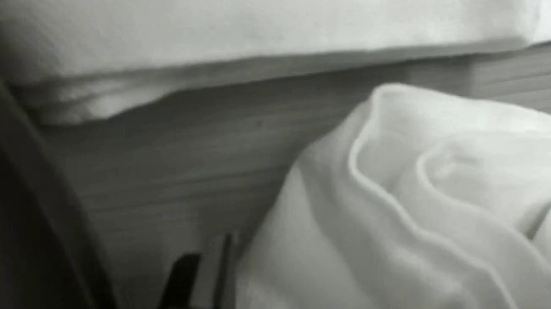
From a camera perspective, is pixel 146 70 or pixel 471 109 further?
pixel 471 109

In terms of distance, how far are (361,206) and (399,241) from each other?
0.50 inches

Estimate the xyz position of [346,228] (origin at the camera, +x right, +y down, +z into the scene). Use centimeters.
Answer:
(1.8, 1.9, 15.9)

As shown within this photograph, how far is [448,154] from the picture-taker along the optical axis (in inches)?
6.41

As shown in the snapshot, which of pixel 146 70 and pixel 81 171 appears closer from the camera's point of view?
pixel 146 70

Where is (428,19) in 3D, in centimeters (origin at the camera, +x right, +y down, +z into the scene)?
(3.7, -3.2, 15.1)

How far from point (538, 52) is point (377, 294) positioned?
3.27 inches

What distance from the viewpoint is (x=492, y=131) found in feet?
0.546

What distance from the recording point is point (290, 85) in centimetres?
16.8

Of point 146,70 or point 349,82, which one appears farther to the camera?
point 349,82

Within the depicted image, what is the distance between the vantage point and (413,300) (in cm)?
15.2

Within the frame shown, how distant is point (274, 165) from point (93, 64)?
60 millimetres

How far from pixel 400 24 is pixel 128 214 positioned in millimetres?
88

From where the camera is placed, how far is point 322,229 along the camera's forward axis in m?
0.162

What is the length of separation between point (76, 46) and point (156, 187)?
50 mm

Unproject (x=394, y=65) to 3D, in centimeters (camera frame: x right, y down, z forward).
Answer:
(3.2, -2.4, 17.1)

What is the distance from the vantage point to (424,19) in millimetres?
151

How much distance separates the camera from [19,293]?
0.564 feet

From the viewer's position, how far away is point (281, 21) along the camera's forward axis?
0.466 ft

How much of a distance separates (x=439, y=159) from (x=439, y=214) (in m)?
0.015

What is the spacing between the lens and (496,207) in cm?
16.3
